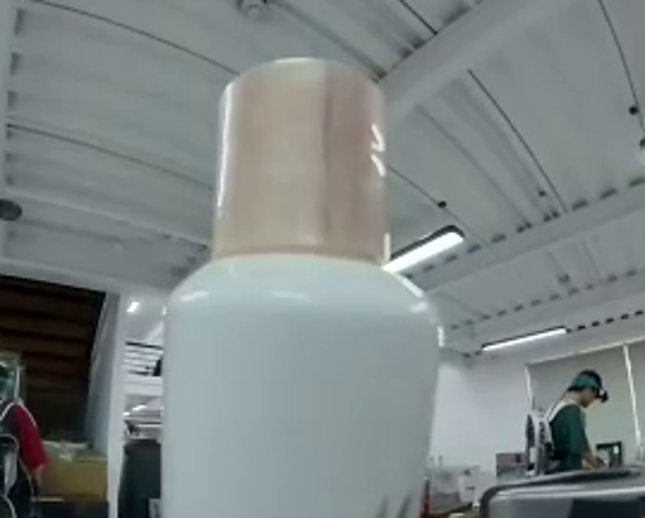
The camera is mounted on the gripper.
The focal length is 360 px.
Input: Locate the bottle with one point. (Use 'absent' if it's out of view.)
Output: 303,483
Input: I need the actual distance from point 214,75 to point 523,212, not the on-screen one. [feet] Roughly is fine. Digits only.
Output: 9
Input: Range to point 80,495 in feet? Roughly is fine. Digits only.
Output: 7
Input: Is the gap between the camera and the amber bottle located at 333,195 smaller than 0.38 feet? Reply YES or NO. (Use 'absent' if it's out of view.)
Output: absent
